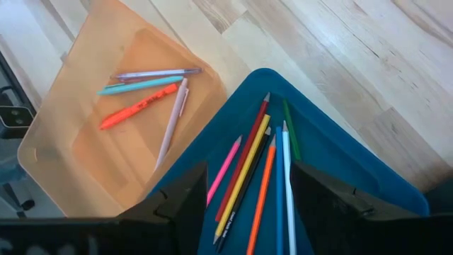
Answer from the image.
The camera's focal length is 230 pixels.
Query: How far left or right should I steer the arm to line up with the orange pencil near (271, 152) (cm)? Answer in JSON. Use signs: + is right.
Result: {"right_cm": 4.1}
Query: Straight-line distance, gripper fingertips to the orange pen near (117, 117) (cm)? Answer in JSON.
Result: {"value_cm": 28.2}
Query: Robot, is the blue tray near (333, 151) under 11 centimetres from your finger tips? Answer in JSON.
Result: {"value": false}
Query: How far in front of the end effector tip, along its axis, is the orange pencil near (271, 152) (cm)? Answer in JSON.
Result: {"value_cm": 14.5}
